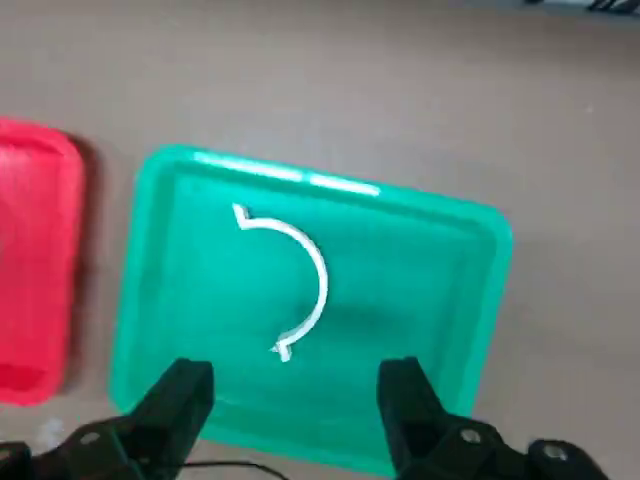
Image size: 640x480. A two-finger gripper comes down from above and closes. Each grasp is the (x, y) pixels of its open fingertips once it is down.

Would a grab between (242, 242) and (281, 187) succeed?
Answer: No

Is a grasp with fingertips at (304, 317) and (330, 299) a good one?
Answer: No

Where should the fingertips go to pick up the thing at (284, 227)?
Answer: [[306, 287], [339, 285]]

